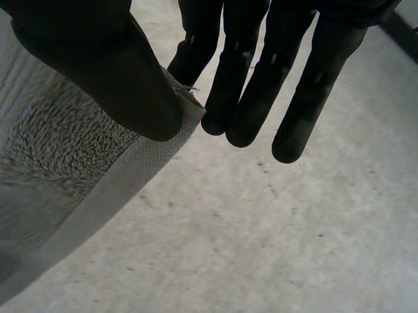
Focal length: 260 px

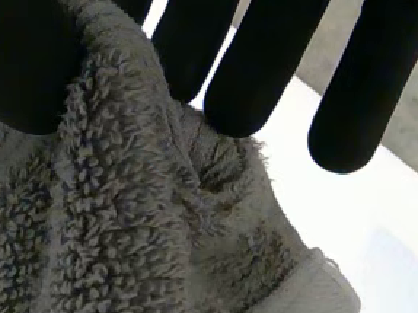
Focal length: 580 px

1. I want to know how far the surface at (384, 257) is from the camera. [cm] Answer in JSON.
{"value_cm": 48.3}
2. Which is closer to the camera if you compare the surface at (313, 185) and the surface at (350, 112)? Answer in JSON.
{"value": "surface at (350, 112)"}
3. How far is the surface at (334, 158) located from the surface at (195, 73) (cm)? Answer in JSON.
{"value_cm": 4.1}
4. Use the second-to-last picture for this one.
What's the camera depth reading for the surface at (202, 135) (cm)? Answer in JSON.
{"value_cm": 58.7}
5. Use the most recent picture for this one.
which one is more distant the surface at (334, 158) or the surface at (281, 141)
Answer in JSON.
{"value": "surface at (281, 141)"}
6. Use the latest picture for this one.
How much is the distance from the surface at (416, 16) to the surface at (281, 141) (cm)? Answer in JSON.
{"value_cm": 42.4}
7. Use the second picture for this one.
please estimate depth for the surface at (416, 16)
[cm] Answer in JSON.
{"value_cm": 13.4}
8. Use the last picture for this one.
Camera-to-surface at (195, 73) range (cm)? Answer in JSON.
{"value_cm": 15.0}
